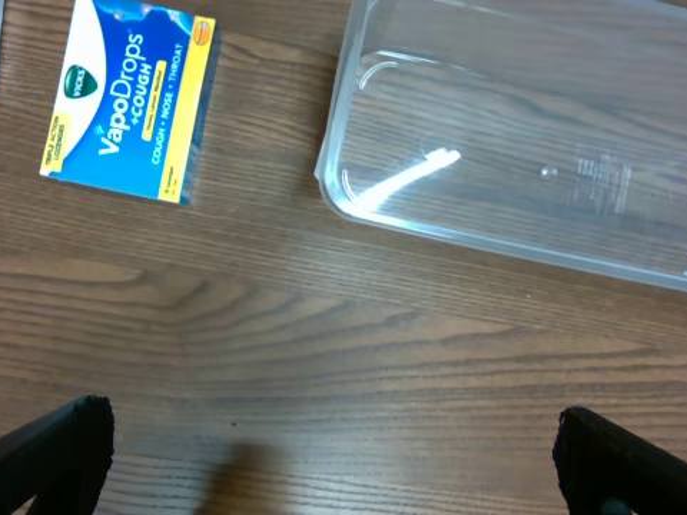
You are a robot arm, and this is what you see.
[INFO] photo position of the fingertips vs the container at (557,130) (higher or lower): lower
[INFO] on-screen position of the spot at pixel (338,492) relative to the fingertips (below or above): below
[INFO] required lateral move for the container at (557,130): right
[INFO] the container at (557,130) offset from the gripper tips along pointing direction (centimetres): 26.0
